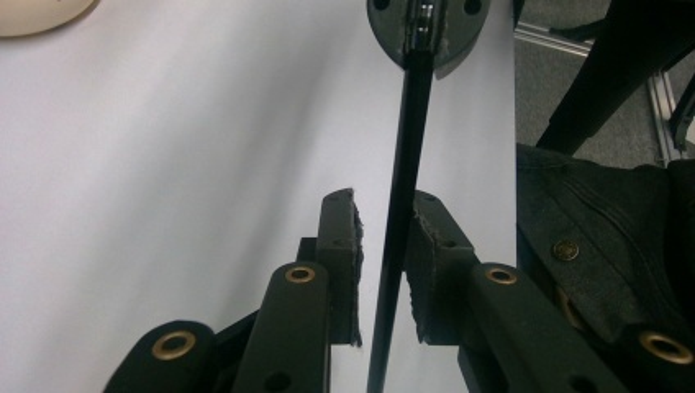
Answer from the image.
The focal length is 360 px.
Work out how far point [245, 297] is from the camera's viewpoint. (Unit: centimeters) Approximately 16.5 cm.
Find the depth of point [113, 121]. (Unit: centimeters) Approximately 19.3 cm.
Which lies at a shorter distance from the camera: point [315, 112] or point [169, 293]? Point [169, 293].
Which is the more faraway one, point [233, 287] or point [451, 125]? Point [451, 125].
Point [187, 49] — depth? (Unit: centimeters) Approximately 21.8 cm.
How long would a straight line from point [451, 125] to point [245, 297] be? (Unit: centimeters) Approximately 15.4 cm.
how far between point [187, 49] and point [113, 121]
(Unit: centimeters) Approximately 6.3 cm.
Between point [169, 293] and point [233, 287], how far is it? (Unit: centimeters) Approximately 2.8 cm.
